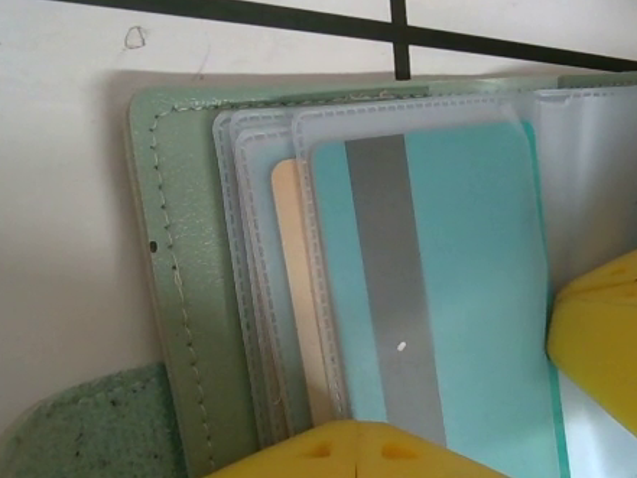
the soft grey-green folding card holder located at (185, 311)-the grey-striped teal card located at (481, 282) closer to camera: The soft grey-green folding card holder
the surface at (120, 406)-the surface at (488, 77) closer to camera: The surface at (120, 406)
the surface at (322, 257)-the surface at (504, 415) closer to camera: The surface at (322, 257)
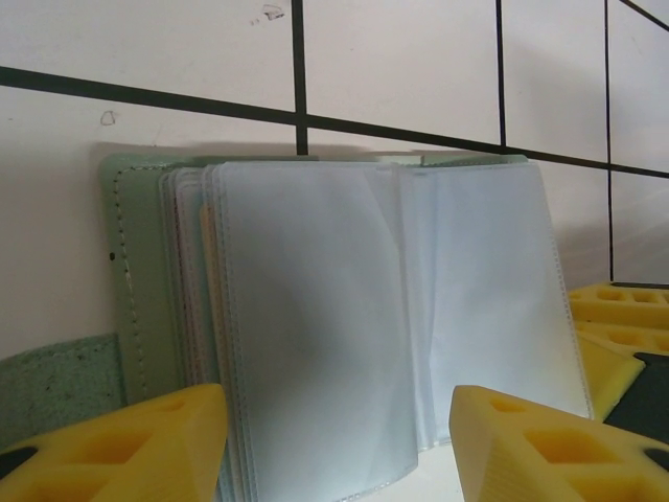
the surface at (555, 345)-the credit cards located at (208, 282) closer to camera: The credit cards located at (208, 282)
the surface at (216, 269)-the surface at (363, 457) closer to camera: The surface at (216, 269)
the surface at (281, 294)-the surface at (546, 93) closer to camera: The surface at (281, 294)
